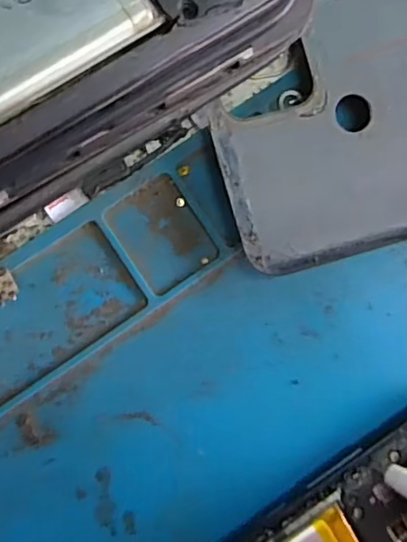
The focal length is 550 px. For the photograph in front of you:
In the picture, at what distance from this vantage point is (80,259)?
5.64 inches

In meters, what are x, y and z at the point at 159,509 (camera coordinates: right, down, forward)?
(-0.013, 0.062, 0.150)

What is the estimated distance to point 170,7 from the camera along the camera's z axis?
8.4 cm

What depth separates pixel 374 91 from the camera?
0.154 meters

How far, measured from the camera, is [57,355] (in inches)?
5.61

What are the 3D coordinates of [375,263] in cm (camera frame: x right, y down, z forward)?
(4.7, -0.3, 16.3)

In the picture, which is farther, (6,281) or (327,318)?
(327,318)

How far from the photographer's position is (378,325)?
163mm

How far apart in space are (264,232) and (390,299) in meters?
0.042

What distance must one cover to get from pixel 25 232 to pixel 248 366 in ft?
0.230

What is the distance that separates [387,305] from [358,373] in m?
0.020

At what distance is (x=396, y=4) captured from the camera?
0.504ft

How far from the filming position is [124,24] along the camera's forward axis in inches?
3.24

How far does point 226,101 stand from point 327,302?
0.063 meters

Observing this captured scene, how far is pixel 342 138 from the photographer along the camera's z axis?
153mm

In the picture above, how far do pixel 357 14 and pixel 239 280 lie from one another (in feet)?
0.259

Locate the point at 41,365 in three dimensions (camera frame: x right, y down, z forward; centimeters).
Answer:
(-4.2, 2.4, 14.1)

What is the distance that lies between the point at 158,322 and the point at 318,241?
4.8cm

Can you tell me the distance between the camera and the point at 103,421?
0.145 m
